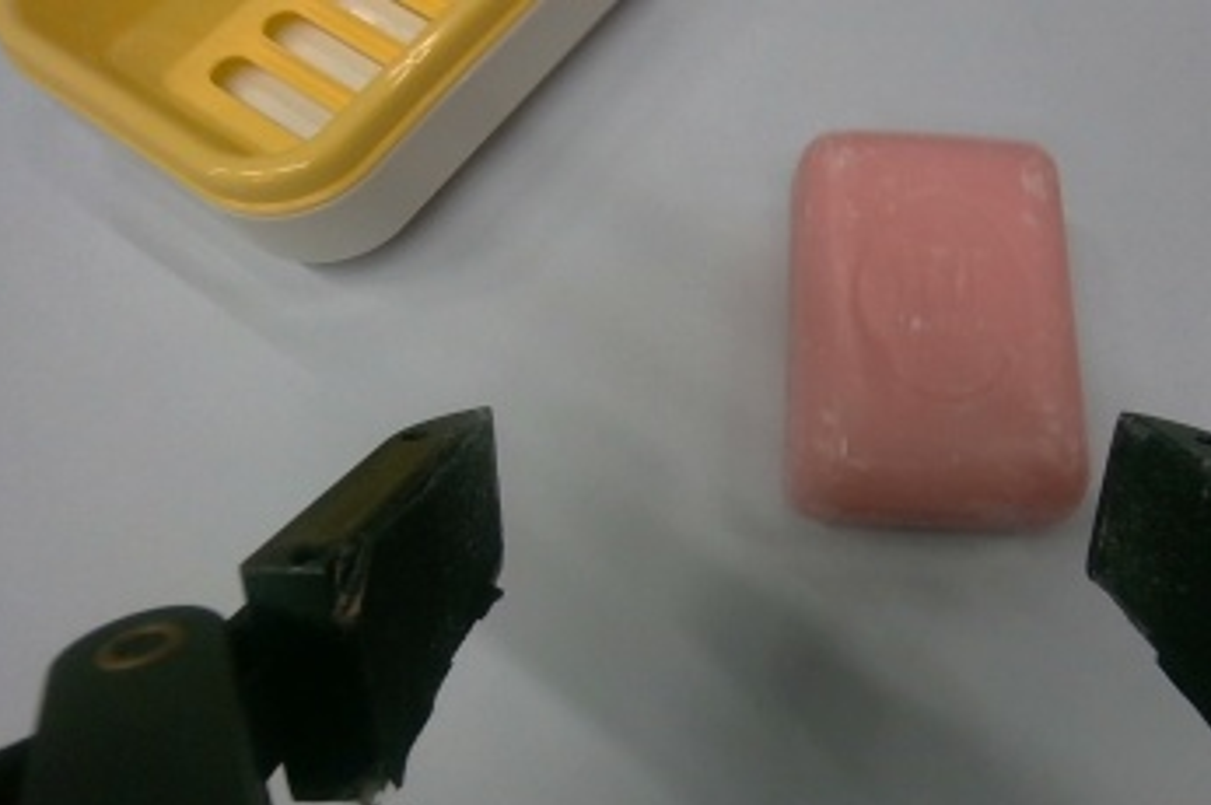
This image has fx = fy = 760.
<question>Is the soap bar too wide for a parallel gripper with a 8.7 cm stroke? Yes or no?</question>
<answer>No</answer>
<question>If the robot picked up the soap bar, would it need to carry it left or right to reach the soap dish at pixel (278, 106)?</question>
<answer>Left</answer>
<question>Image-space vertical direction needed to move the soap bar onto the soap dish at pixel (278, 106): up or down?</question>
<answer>Up</answer>
